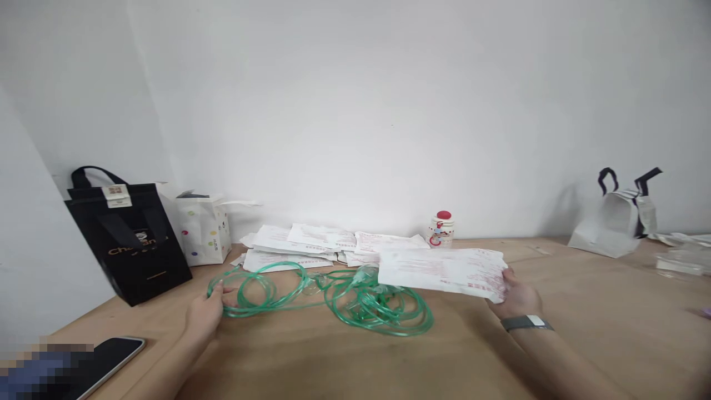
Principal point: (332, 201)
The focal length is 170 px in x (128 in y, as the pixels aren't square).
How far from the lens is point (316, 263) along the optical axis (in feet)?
1.659

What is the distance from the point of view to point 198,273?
0.480 metres

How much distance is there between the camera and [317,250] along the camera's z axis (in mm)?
491

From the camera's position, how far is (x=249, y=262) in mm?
486

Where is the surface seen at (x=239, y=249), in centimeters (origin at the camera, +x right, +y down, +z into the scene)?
(-32.9, 22.7, 62.0)

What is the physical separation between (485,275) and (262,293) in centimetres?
46.1

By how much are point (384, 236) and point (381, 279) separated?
0.338 m

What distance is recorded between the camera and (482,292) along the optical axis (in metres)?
0.285

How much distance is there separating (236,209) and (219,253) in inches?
8.45

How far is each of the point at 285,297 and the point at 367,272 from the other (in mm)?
190

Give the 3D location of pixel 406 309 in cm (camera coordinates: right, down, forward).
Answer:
(14.9, 28.9, 35.2)

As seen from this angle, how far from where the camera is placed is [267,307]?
1.160ft

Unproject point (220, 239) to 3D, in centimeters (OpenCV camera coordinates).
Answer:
(-32.7, 14.9, 51.3)

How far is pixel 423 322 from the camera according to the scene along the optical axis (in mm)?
325

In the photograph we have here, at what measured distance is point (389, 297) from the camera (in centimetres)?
38.9

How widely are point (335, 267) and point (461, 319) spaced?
291mm

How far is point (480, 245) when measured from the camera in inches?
25.50

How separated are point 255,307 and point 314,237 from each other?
24.8 centimetres
